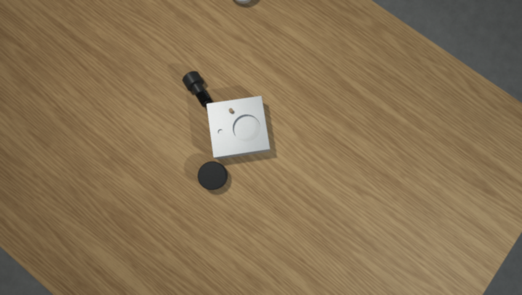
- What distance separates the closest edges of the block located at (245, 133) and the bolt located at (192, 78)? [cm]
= 0.5
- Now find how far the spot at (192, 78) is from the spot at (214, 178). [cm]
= 16.6
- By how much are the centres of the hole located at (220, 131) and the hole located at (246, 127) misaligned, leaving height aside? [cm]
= 4.1
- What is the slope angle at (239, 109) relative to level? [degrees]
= 0
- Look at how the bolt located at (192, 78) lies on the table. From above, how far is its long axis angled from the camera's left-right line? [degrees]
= 58
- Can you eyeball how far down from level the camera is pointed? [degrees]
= 82
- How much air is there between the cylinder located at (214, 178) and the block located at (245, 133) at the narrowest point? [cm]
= 0.5
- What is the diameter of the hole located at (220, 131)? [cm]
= 0.9
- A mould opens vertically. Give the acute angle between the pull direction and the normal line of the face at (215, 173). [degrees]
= 0
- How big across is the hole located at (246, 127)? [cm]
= 4.4
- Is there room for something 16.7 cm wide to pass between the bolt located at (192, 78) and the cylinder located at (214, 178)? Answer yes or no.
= no
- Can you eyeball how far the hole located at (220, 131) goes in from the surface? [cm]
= 0.4
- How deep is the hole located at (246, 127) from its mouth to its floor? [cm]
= 0.6
